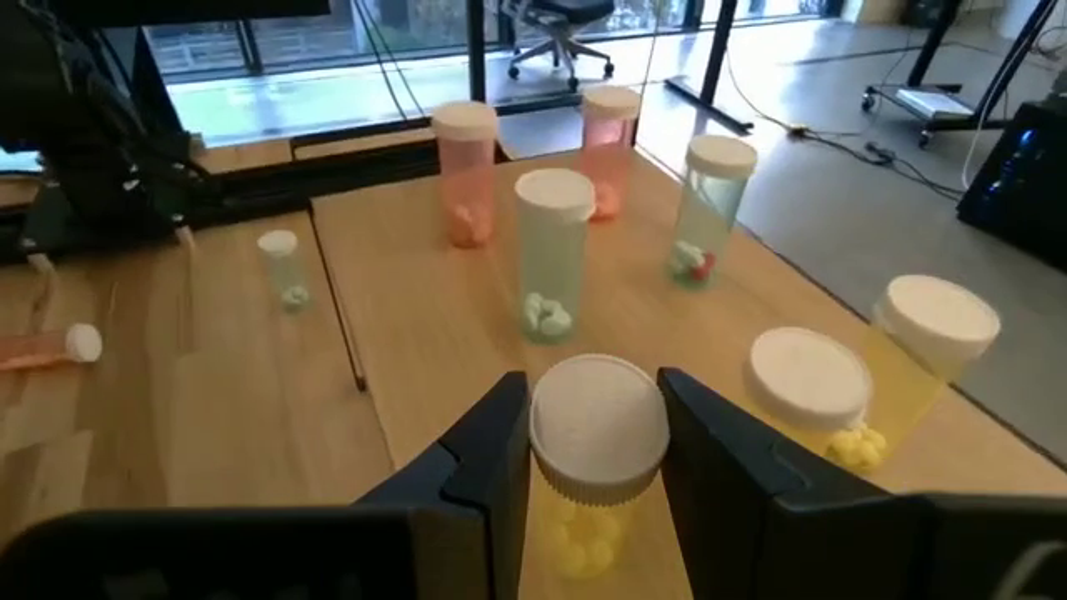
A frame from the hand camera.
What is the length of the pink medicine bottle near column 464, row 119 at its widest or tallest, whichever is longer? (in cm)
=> 6.4 cm
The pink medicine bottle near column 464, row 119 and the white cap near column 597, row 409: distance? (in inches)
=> 6.5 in
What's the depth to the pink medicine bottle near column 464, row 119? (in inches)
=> 8.7 in
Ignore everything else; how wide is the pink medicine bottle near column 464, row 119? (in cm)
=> 2.2 cm
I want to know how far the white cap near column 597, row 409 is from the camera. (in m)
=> 0.093 m
